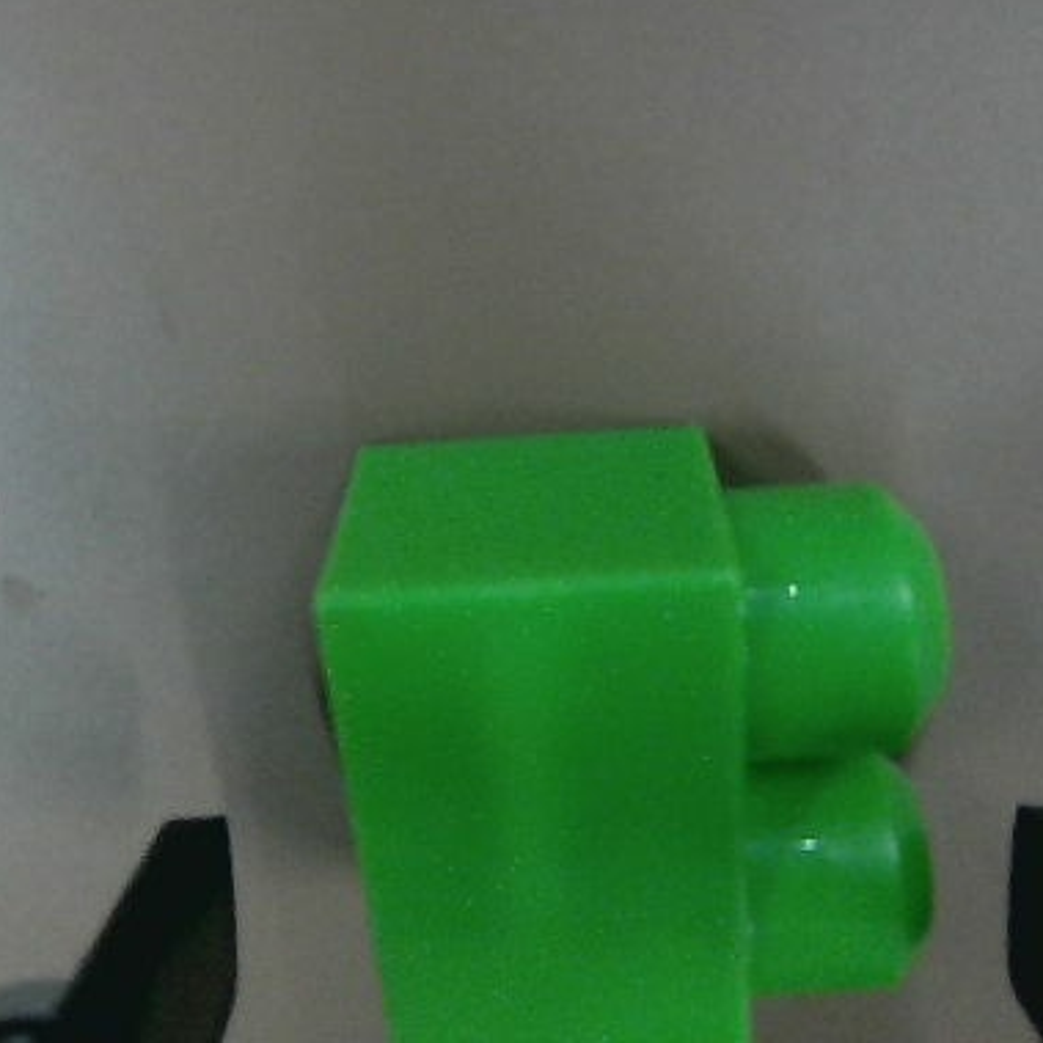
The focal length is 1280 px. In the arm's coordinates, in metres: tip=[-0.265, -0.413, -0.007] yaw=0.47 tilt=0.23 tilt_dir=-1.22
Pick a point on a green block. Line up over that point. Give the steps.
Green block: pixel (628, 683)
Where the gripper would land: (613, 832)
Offset right in the image ≈ 0.000 m
Offset up in the image ≈ 0.044 m
Image right, in the arm's axes = (cos(yaw), sin(yaw)) = (cos(0.47), sin(0.47)) = (0.892, 0.453)
Image up, in the arm's axes = (-sin(yaw), cos(yaw)) = (-0.453, 0.892)
Move = offset right × image right + offset up × image up = 0.000 × (0.892, 0.453) + 0.044 × (-0.453, 0.892) = (-0.020, 0.039) m
Goal = tip + move = (-0.265, -0.413) + (-0.020, 0.039) = (-0.285, -0.374) m
Length of the move = √((-0.020)² + 0.039²) = 0.044 m
Lined up already (within 0.02 m)? 0.044 ≥ 0.02, so no
